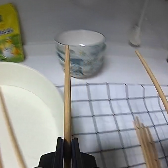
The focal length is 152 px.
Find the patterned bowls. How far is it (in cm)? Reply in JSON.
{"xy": [82, 54], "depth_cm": 30.5}
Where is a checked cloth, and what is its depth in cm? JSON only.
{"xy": [117, 111], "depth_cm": 32.2}
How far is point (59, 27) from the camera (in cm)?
38.8
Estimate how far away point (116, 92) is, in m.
0.341
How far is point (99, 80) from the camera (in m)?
0.389
